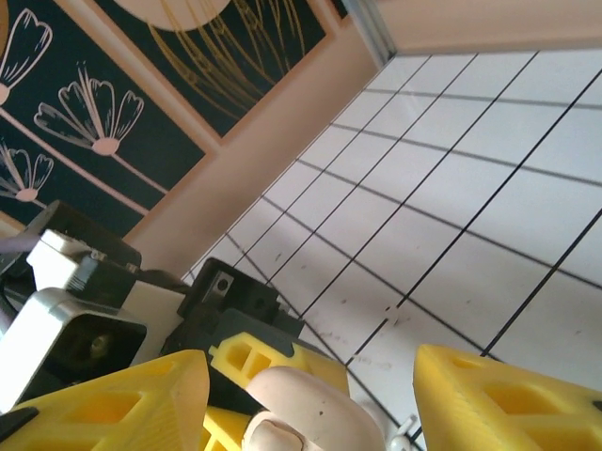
How far away does pixel (278, 123) sit from the point where this was shot?
Answer:
~30.6 inches
Pixel (530, 210) — depth?
Answer:
~15.1 inches
Depth to pixel (134, 322), please.
Answer:
~5.9 inches
I want to know how far pixel (152, 433) is from the camera.
Answer:
~2.5 inches
how far is it pixel (278, 123) to pixel (134, 322)
Answer:
~26.8 inches
